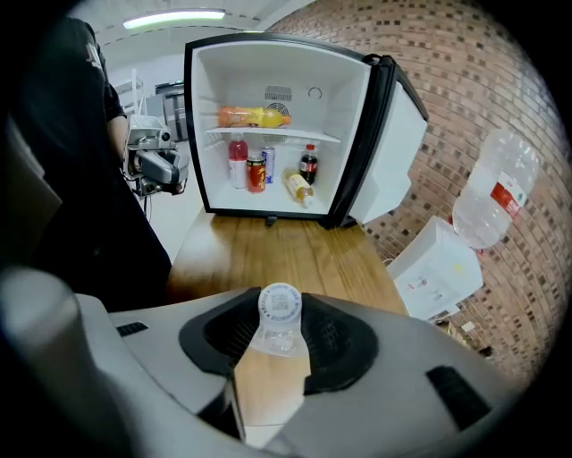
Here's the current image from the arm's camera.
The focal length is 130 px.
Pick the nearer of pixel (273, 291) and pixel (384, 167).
Pixel (273, 291)
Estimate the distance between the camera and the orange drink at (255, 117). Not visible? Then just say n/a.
Roughly 0.327 meters
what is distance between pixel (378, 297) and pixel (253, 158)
Roughly 0.535 meters
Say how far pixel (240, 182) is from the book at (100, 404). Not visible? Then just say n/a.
n/a
